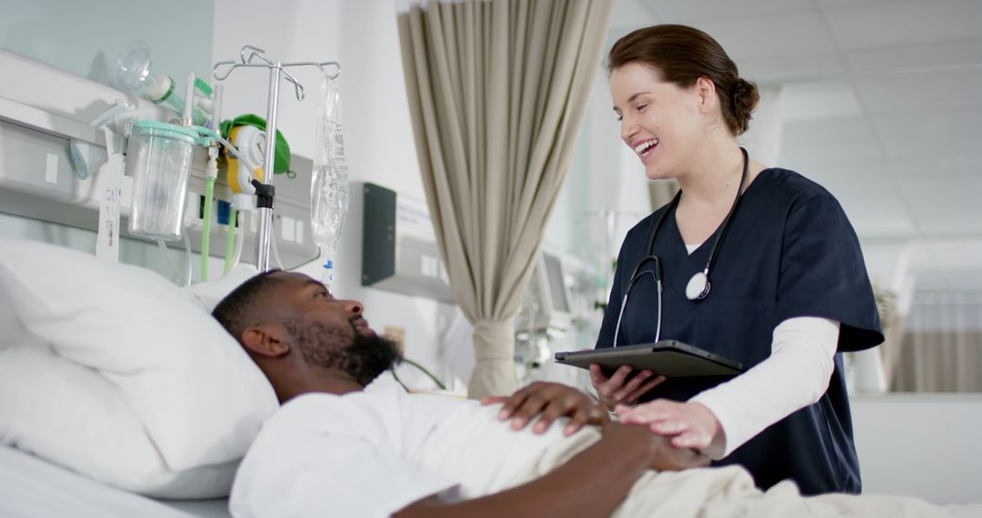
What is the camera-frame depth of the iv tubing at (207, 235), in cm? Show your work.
Opposite edges: (211, 178), (203, 281)
True span across the line of sight: about 23.6 cm
Span in the image = sqrt((211 - 203)^2 + (281 - 178)^2) = 103 px
Focal length: about 890 px
Distance from the camera = focal length * true span / span in the image = 890 * 23.6 / 103 = 203.9 cm
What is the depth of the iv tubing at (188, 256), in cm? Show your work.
Opposite edges: (186, 227), (188, 286)
True span across the line of sight: about 13.5 cm
Span in the image = sqrt((188 - 186)^2 + (286 - 227)^2) = 59 px
Distance from the camera = focal length * true span / span in the image = 890 * 13.5 / 59 = 203.6 cm
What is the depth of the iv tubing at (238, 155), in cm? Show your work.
Opposite edges: (219, 137), (261, 179)
True span across the line of sight: about 13.6 cm
Span in the image = sqrt((261 - 219)^2 + (179 - 137)^2) = 59 px
Distance from the camera = focal length * true span / span in the image = 890 * 13.6 / 59 = 205.2 cm
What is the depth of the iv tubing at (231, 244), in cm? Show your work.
Opposite edges: (234, 209), (227, 272)
True span across the line of sight: about 15.4 cm
Span in the image = sqrt((234 - 227)^2 + (272 - 209)^2) = 63 px
Distance from the camera = focal length * true span / span in the image = 890 * 15.4 / 63 = 217.6 cm
